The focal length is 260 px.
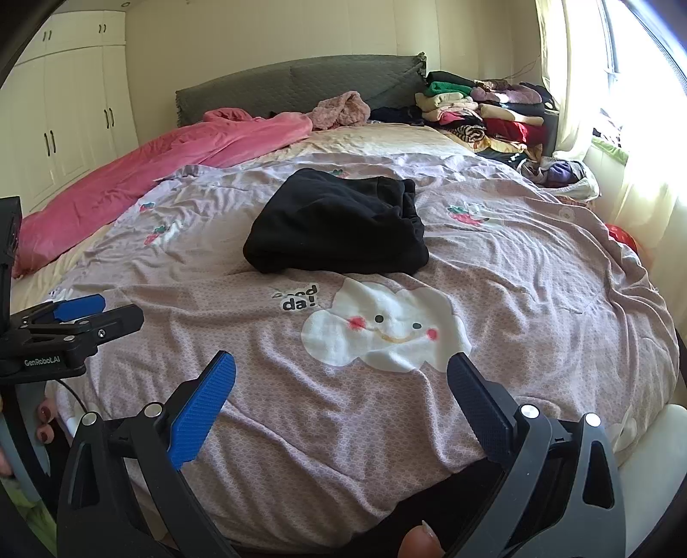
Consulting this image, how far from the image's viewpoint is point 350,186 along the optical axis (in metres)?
0.381

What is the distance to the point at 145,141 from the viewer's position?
1944mm

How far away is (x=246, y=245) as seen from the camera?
10.76 inches

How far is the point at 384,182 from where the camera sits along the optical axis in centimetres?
37.4

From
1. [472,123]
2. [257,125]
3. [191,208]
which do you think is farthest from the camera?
[472,123]

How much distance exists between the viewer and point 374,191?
0.361m

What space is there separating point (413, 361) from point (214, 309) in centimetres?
19.3

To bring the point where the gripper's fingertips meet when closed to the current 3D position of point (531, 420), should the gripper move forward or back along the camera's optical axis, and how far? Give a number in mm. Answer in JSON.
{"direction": "back", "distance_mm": 75}

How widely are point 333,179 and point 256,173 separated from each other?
10.47 inches

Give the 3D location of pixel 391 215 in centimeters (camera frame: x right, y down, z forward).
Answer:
(4.8, -6.4, 24.8)

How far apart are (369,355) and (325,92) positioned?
213.4 centimetres

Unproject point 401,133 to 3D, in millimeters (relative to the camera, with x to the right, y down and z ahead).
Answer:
(312, -773, 1192)

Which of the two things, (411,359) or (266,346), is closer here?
(411,359)

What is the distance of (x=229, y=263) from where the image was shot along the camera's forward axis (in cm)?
31.6

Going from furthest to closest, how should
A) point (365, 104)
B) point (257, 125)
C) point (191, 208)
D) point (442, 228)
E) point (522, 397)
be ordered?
1. point (365, 104)
2. point (257, 125)
3. point (191, 208)
4. point (442, 228)
5. point (522, 397)

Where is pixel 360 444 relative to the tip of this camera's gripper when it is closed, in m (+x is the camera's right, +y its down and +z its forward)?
(0.012, 0.074, 0.026)

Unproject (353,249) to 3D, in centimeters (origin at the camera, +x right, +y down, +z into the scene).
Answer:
(1.1, -3.2, 26.1)

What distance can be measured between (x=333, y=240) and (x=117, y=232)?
1.978 ft

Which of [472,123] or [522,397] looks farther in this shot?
[472,123]

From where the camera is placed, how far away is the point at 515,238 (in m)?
0.311

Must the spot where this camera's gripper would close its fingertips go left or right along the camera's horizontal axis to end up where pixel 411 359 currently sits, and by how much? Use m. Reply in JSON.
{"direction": "right", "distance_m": 0.053}

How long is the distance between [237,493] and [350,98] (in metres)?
1.979

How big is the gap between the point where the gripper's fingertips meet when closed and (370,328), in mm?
93

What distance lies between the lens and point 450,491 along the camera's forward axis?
4.77 inches

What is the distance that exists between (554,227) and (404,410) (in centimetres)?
39.8

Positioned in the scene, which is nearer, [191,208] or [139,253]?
[139,253]

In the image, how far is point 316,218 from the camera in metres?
0.270
